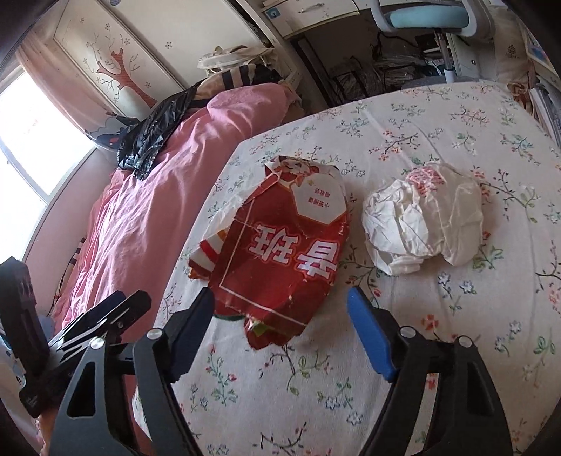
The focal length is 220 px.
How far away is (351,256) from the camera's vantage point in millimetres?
152

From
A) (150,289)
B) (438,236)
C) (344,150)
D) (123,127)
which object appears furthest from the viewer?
(123,127)

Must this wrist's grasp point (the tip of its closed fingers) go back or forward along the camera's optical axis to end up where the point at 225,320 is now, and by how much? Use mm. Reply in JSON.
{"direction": "forward", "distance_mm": 47}

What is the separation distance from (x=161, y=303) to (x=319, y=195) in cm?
23.4

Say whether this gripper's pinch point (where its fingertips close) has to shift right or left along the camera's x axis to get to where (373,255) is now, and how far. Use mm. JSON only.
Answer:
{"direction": "right", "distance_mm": 61}

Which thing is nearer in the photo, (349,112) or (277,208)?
(277,208)

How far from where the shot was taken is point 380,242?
12.7cm

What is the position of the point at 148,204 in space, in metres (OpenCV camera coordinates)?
(-0.243, -0.058, 0.341)

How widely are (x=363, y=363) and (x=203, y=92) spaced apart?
80.6 cm

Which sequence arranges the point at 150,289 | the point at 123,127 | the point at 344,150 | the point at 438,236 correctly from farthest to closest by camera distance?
the point at 123,127, the point at 150,289, the point at 344,150, the point at 438,236

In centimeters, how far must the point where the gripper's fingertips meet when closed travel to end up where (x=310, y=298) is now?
1.8

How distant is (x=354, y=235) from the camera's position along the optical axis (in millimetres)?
160

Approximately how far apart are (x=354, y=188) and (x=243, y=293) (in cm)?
13.2

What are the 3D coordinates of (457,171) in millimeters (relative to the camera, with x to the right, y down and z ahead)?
(133, -49, 116)

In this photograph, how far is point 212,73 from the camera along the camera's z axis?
813 millimetres

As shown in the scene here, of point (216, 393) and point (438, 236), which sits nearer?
point (438, 236)

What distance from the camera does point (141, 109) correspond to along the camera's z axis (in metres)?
1.122

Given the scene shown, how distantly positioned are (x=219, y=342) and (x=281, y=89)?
25.41 inches

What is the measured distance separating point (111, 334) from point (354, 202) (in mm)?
221

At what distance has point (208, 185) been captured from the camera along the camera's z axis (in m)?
0.353

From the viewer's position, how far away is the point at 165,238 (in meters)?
0.299

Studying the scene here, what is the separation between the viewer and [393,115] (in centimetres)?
21.5

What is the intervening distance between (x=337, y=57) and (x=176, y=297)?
1.659 metres

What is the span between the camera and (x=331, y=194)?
150mm

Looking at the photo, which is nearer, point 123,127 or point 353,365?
point 353,365

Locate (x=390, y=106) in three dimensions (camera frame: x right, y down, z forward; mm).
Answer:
(149, -175, 226)

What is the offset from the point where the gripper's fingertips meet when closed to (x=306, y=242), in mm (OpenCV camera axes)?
(16, -32, 17)
